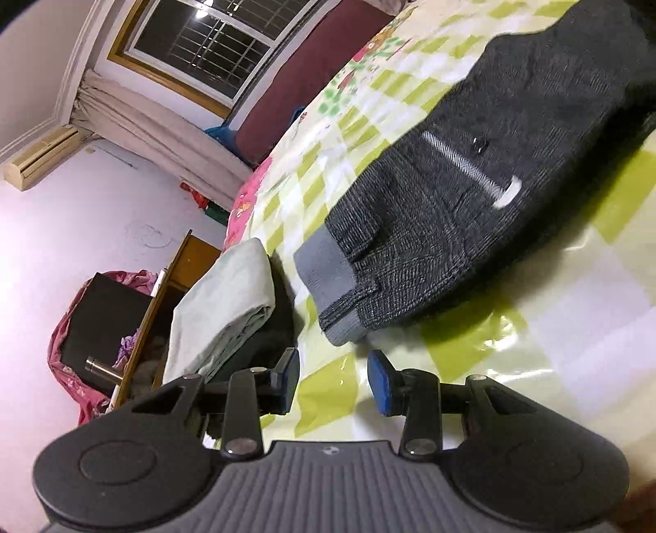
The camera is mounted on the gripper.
Q: Quick one: depth of the green-and-white checked cover at pixel [566, 311]? (Unit: inches) Number only.
A: 4.0
Q: Distance, point [548, 304] to the green-and-white checked cover at pixel [566, 311]? (Unit: inches) Number only.
A: 0.4
Q: What depth does the camera see point [484, 424] at? (Unit: inches) Number only.
A: 2.6
Q: What depth would a depth sensor at the camera report for point [237, 237]? (Unit: inches) Number only.
A: 37.0
Q: Find the distance between point [381, 156] and the camera. (Unit: inches) Number only.
A: 9.5
